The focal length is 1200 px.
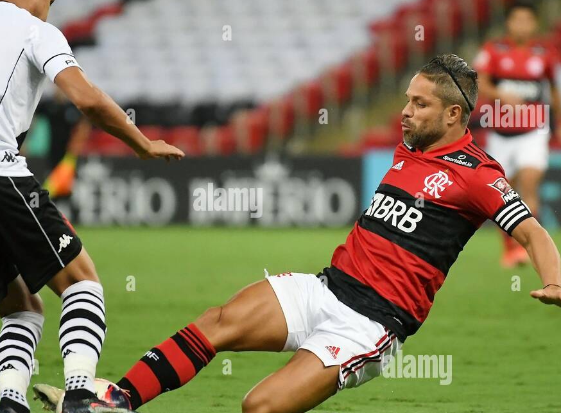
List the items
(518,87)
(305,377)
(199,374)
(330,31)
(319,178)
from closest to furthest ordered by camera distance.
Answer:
(305,377) < (199,374) < (518,87) < (319,178) < (330,31)

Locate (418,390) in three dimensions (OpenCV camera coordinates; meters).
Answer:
(0.73, 0.98, 6.45)

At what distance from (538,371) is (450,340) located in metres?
1.06

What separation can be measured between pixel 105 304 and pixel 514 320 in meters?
3.11

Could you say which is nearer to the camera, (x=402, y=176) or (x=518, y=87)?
(x=402, y=176)

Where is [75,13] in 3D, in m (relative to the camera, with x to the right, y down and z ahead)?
(-3.58, -3.37, 20.97)

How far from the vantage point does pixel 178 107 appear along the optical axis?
17546mm

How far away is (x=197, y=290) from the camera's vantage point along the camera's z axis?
383 inches

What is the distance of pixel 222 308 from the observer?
479 centimetres

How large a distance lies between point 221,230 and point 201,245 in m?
2.16

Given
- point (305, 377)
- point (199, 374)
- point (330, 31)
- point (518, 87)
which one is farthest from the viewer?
point (330, 31)

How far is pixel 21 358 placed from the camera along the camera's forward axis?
4703 mm

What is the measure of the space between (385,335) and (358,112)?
560 inches

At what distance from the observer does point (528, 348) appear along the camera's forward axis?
7704mm

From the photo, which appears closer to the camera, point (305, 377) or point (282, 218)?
point (305, 377)

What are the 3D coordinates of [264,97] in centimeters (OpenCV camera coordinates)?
(-26, -170, 1892)

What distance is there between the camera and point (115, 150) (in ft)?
56.2

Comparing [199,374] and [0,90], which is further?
[199,374]

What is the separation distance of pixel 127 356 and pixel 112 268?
4.06 meters

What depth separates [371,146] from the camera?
16.4 meters

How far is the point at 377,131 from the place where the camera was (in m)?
18.4

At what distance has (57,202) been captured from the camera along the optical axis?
15.5 m

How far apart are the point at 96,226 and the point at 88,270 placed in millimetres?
11028
